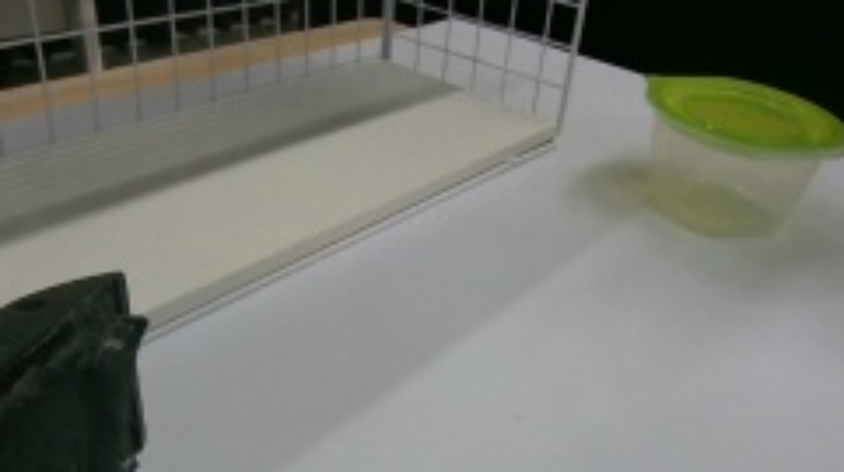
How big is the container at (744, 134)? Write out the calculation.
Actual span ≈ 9.2 cm
Edge pixels: (653, 157), (842, 157)
Apparent span = 842 - 653 = 189 px
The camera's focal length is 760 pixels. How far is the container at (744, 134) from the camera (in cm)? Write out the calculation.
Depth = focal length * actual span / apparent span = 760 * 9.2 / 189 = 37.0 cm
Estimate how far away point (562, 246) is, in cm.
39.1
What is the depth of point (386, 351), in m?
0.306
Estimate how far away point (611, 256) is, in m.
0.387
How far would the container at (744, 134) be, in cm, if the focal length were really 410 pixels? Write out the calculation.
Depth = focal length * actual span / apparent span = 410 * 9.2 / 189 = 20.0 cm
